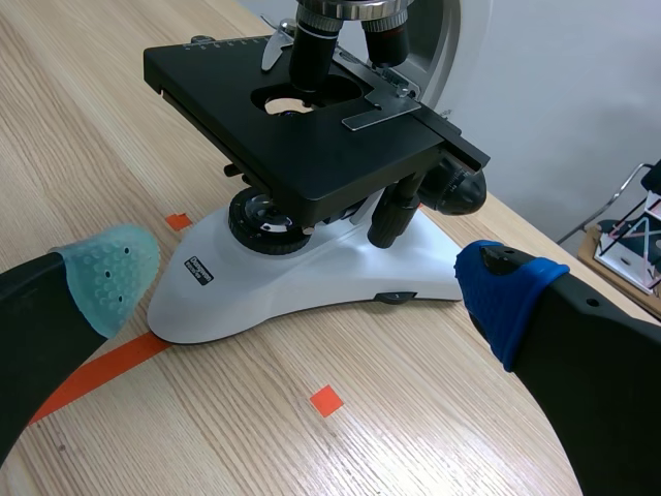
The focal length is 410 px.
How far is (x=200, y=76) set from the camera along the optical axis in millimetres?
211

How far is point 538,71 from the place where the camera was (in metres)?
1.20

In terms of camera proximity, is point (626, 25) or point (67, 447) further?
point (626, 25)

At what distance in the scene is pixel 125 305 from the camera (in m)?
0.10

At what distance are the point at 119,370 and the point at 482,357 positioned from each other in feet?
1.00

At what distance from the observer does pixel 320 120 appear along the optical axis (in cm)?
21.4

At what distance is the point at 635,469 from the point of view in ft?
0.21

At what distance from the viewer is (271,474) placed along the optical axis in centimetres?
26.3

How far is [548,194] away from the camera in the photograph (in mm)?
1391

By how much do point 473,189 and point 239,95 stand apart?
18.8 cm

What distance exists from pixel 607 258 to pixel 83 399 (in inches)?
47.00

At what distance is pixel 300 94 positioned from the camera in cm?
23.9

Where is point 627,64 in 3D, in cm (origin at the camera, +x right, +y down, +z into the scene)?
(80.2, -50.1, 110.1)

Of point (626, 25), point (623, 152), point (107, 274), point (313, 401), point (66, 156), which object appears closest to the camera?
point (107, 274)

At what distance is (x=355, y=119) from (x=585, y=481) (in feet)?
0.63

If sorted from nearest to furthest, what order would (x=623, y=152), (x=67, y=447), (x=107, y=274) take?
(x=107, y=274)
(x=67, y=447)
(x=623, y=152)

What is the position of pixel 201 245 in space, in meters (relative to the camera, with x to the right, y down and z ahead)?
(-0.099, 0.000, 0.294)

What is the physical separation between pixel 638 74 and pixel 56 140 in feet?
4.49

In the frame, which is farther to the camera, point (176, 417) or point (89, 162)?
point (89, 162)

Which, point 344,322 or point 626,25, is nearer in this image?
point 344,322

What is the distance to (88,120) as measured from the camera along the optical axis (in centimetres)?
44.0

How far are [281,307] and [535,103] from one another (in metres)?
1.25

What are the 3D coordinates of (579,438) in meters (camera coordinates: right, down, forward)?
(0.046, 0.037, 0.076)
